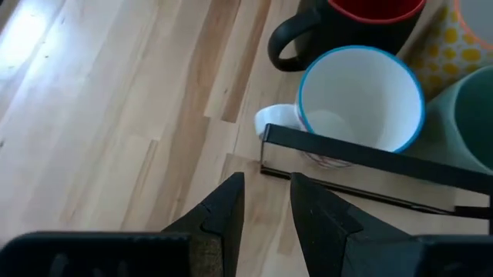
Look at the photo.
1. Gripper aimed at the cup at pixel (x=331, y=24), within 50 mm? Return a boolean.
false
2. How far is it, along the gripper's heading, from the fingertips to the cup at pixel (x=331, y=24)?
approximately 124 mm
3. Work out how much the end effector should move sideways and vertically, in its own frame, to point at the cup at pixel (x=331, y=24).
right by 57 mm / up by 75 mm
